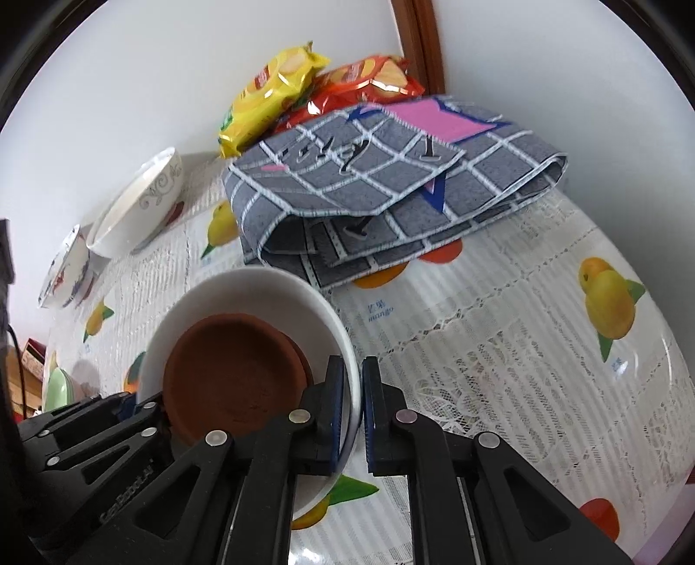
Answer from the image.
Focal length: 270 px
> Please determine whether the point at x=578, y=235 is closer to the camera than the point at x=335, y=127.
yes
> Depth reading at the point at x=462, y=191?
169 mm
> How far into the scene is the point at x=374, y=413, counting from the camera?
79 mm
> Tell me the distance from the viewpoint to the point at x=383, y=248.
162 mm
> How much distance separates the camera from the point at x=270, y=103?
246 mm
